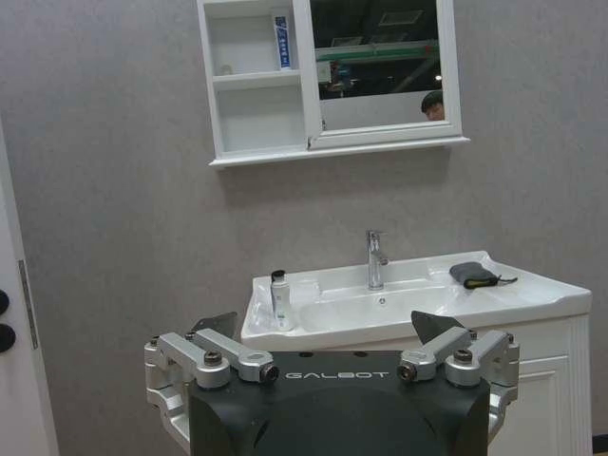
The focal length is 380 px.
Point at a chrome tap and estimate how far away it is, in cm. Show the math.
Position in the image: (375, 257)
Edge pixels: (376, 231), (378, 288)
Size in the image = sqrt((378 - 376)**2 + (288 - 231)**2) = 57 px
True size ~ 17.9 cm
Depth = focal length * true size / size in the image = 380 * 17.9 / 57 = 119.3 cm
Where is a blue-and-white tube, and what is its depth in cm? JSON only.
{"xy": [280, 41], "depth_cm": 109.2}
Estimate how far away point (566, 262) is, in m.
1.263
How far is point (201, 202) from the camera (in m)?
1.158
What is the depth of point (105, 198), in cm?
114.0
